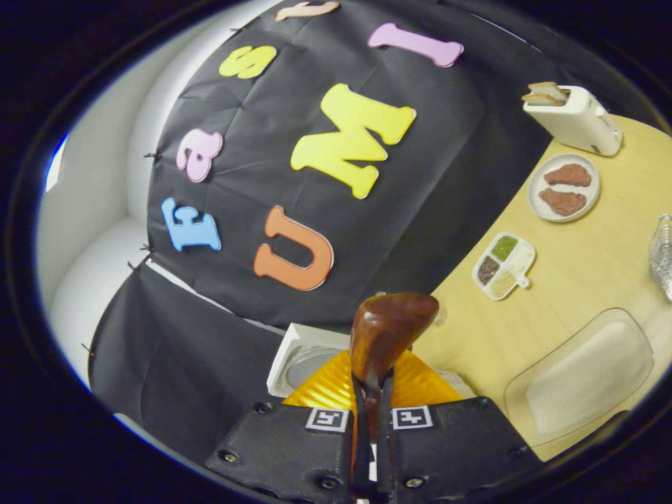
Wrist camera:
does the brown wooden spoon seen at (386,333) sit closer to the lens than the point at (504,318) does yes
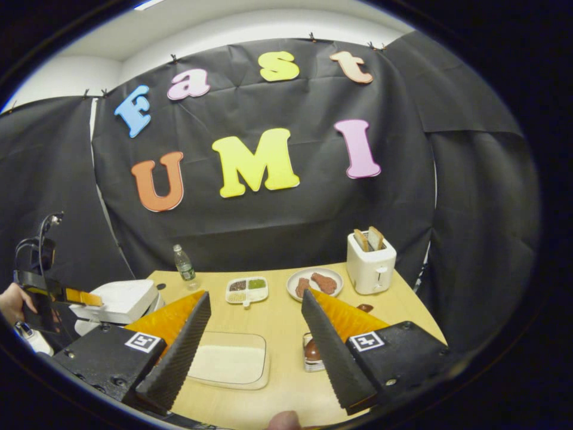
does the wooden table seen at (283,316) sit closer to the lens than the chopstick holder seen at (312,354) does no
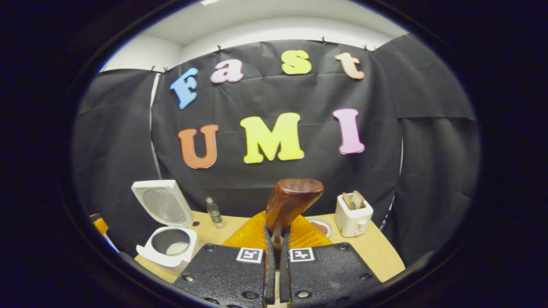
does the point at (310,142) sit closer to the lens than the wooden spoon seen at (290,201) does no
